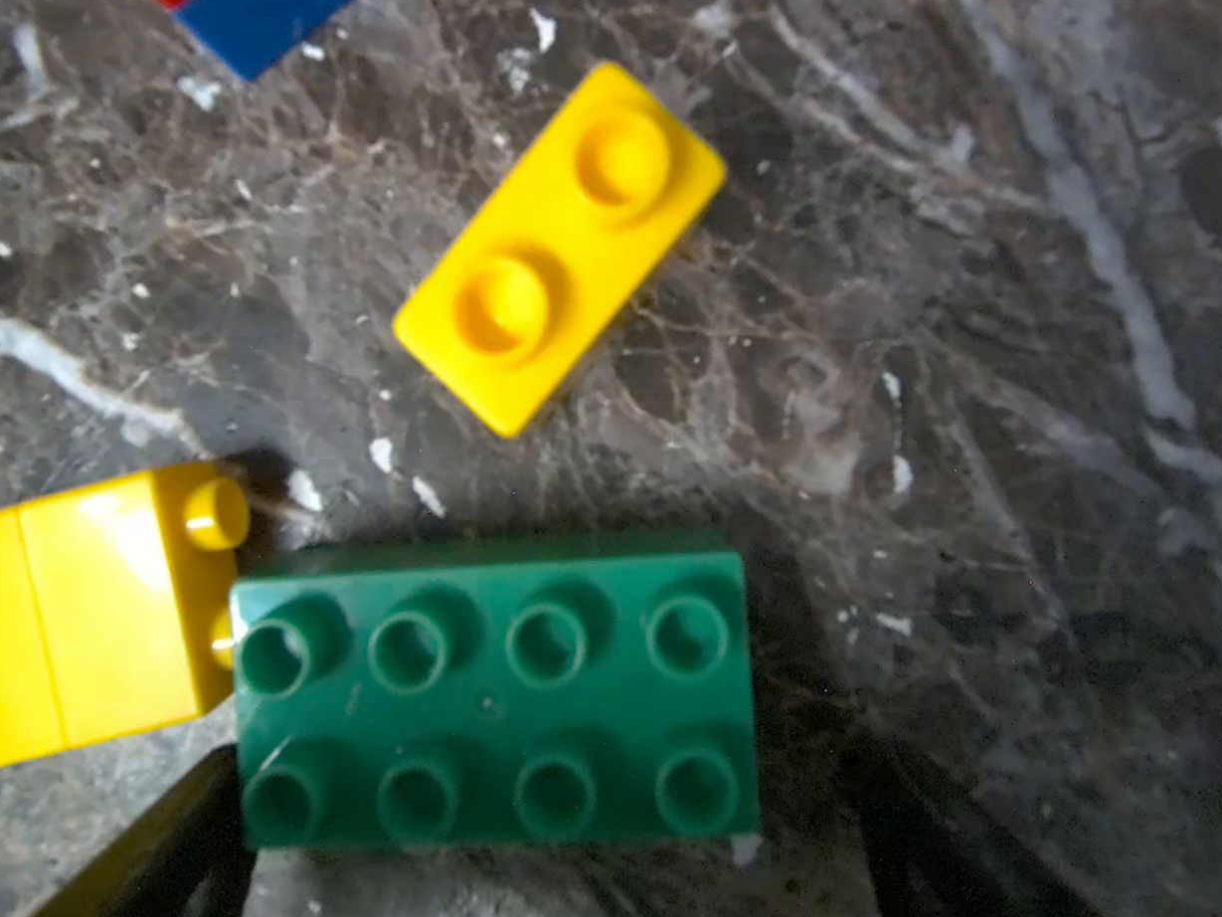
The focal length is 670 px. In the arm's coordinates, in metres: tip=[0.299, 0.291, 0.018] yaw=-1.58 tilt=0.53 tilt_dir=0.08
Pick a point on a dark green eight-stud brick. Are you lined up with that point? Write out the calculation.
Dark green eight-stud brick: pixel (498, 689)
Going straight down, the gripper lands at: (551, 775)
Error right in the picture ~ -0.005 m
Error up in the picture ~ 0.017 m
Picture right, in the arm's axes = (cos(yaw), sin(yaw)) = (cos(-1.58), sin(-1.58)) = (-0.009, -1.000)
Picture up, in the arm's axes = (-sin(yaw), cos(yaw)) = (1.000, -0.009)
Move = error right * picture right + error up * picture up = -0.005 * (-0.009, -1.000) + 0.017 * (1.000, -0.009) = (0.017, 0.005) m
New position = tip + move = (0.299, 0.291) + (0.017, 0.005) = (0.316, 0.296) m
Length of the move = sqrt(0.017**2 + 0.005**2) = 0.018 m
Lined up (within 0.02 m)? 0.018 < 0.02, so yes
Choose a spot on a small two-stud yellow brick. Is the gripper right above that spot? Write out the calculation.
Small two-stud yellow brick: pixel (558, 252)
Going straight down, the gripper lands at: (551, 775)
Error right in the picture ~ 0.002 m
Error up in the picture ~ 0.061 m
Picture right, in the arm's axes = (cos(yaw), sin(yaw)) = (cos(-1.58), sin(-1.58)) = (-0.009, -1.000)
Picture up, in the arm's axes = (-sin(yaw), cos(yaw)) = (1.000, -0.009)
Move = error right * picture right + error up * picture up = 0.002 * (-0.009, -1.000) + 0.061 * (1.000, -0.009) = (0.061, -0.003) m
New position = tip + move = (0.299, 0.291) + (0.061, -0.003) = (0.360, 0.288) m
Length of the move = sqrt(0.061**2 + (-0.003)**2) = 0.061 m
Lined up (within 0.02 m)? 0.061 >= 0.02, so no
